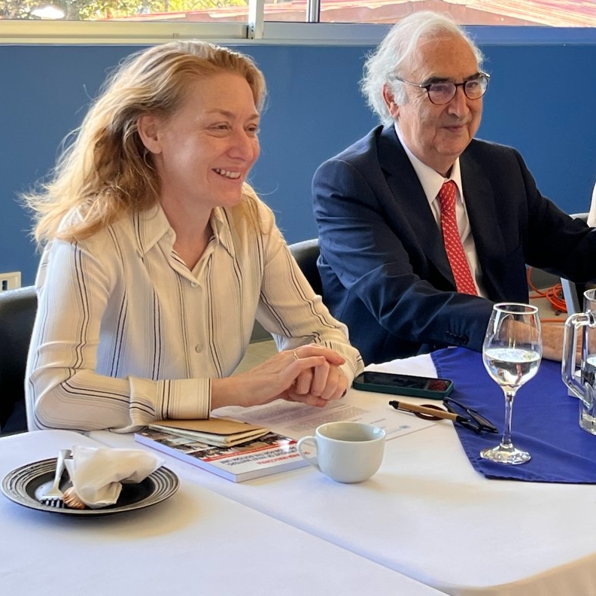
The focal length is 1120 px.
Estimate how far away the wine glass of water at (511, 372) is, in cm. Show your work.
Edges: (518, 303), (500, 463)
Real size ≈ 21.2 cm
Size in pixels = √((518 - 500)² + (463 - 303)²) = 161 px
Depth = focal length · real size / size in pixels = 1120 · 21.2 / 161 = 147.5 cm
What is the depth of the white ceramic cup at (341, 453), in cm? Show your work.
Edges: (296, 448), (384, 448)
Real size ≈ 10.7 cm
Size in pixels = 384 - 296 = 88 px
Depth = focal length · real size / size in pixels = 1120 · 10.7 / 88 = 136.2 cm
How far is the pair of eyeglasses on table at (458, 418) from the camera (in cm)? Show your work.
Edges: (389, 401), (497, 430)
Real size ≈ 16.3 cm
Size in pixels = √((497 - 389)² + (430 - 401)²) = 112 px
Depth = focal length · real size / size in pixels = 1120 · 16.3 / 112 = 163.0 cm
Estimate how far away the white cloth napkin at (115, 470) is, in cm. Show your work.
Edges: (66, 462), (161, 465)
Real size ≈ 10.7 cm
Size in pixels = √((161 - 66)² + (465 - 462)²) = 95 px
Depth = focal length · real size / size in pixels = 1120 · 10.7 / 95 = 126.1 cm
